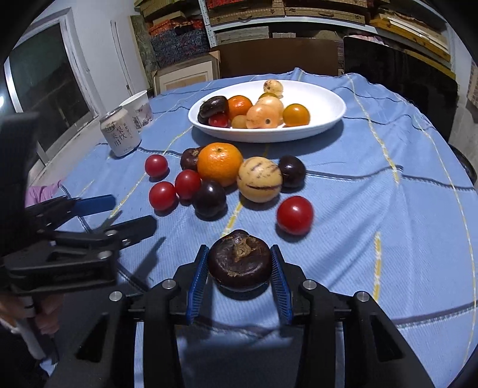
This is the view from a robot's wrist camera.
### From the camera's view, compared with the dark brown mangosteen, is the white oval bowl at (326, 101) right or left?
right

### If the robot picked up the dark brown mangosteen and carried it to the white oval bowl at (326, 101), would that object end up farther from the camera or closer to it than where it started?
farther

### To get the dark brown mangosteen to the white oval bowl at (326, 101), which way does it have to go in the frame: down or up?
up

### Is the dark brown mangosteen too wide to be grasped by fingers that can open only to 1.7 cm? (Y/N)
Y

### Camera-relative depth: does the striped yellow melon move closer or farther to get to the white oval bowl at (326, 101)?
farther

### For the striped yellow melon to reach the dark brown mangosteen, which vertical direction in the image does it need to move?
down

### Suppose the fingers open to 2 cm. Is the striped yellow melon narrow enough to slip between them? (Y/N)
N

